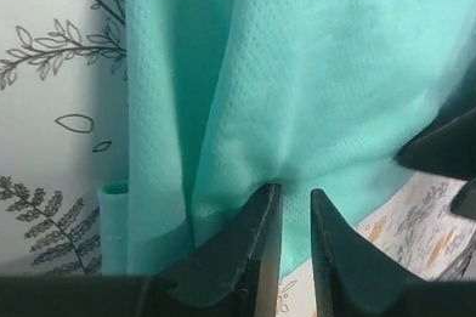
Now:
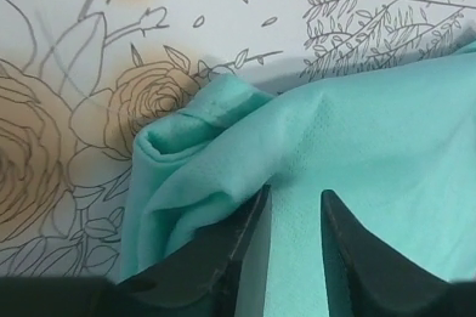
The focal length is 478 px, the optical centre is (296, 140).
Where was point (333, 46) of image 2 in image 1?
out of view
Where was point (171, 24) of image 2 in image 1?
out of view
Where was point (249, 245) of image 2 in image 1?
on the gripper
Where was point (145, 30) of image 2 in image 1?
out of view
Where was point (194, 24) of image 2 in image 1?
out of view
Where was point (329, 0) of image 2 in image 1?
out of view
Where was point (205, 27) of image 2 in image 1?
out of view
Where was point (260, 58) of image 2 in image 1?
out of view
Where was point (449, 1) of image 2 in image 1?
out of view
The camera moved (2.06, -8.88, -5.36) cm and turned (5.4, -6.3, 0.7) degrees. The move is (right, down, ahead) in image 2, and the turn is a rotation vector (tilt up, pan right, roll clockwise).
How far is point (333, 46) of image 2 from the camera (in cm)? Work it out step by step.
Same point in image 1: out of view, so can't triangulate
Estimated depth ≈ 16.4 cm
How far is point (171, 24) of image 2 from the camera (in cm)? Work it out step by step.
Same point in image 1: out of view, so can't triangulate
Estimated depth ≈ 11.5 cm
